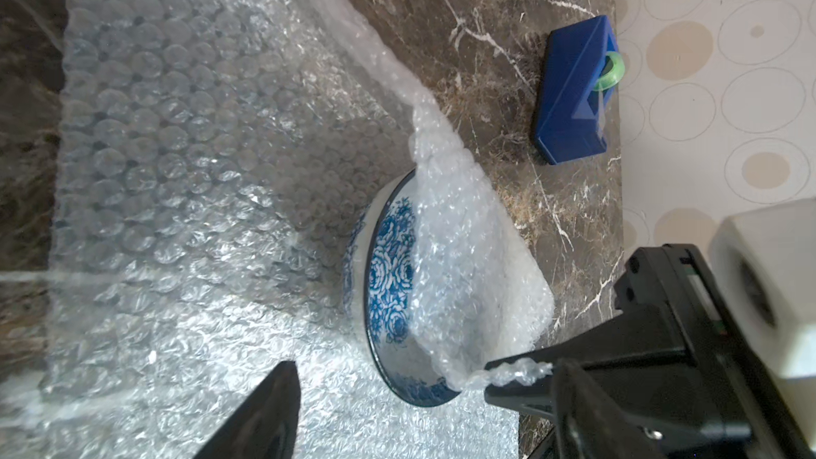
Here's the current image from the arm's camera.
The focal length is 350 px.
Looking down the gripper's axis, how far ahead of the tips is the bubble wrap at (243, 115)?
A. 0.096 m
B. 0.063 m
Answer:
A
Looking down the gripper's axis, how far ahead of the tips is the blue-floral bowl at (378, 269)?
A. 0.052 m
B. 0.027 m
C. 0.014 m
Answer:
A
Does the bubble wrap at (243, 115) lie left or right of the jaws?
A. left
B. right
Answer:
A
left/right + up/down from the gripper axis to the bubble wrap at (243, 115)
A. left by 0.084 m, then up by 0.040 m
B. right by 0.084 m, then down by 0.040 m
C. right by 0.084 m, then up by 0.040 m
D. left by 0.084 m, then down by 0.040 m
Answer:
A
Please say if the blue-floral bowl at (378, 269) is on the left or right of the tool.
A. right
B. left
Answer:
B
